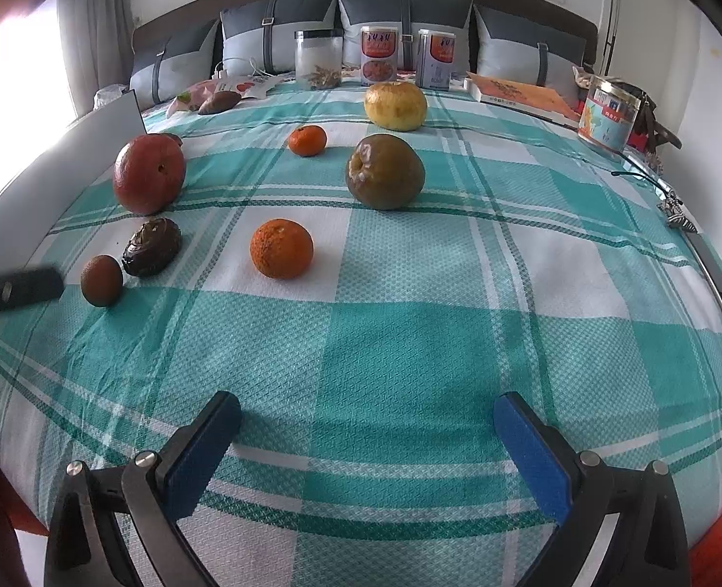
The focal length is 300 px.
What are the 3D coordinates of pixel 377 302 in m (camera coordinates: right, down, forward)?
(0.008, 0.004, 0.138)

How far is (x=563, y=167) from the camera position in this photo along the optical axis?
248 mm

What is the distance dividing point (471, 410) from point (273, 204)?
170 mm

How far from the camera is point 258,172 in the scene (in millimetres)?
223

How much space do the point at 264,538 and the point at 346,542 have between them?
0.029 m

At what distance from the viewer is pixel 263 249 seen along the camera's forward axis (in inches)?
5.35

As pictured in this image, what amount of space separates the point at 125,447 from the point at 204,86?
577 mm

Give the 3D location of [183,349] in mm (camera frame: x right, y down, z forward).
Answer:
(-84, 25, 121)

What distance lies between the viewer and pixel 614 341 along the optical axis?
0.119 metres

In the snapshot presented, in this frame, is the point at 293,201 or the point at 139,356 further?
the point at 293,201

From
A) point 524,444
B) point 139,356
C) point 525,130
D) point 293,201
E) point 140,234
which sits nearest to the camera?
point 524,444

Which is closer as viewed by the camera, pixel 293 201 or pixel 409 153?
pixel 409 153

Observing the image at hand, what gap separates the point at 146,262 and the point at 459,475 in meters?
0.190

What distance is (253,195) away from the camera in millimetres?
200

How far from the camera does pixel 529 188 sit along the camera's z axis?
0.211 m

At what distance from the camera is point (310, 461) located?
93 millimetres

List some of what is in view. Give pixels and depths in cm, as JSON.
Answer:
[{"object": "brownish-green apple", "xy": [384, 171], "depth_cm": 15.9}, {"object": "green checked cloth", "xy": [410, 325], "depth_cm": 13.0}, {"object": "red apple", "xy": [149, 174], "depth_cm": 16.8}, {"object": "orange", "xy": [280, 248], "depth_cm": 13.6}, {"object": "dark shrivelled fruit", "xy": [151, 253], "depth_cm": 14.3}]

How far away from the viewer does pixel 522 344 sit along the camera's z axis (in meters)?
0.122
